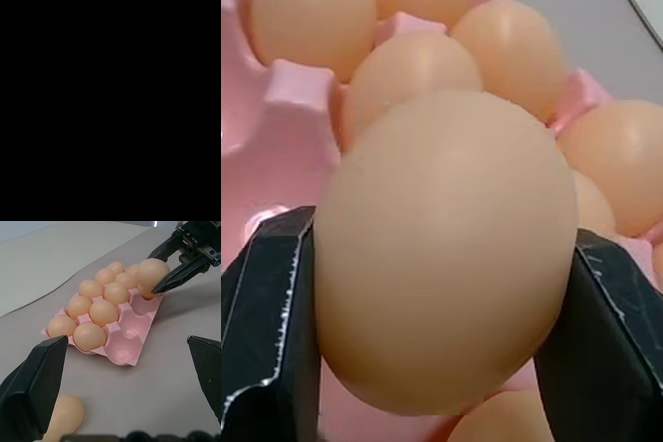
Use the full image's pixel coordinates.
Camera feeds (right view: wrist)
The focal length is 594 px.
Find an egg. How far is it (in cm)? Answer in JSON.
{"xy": [444, 246], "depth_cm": 7.3}
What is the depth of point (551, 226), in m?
0.08
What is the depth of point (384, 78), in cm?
16.0
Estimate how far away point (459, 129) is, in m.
0.08
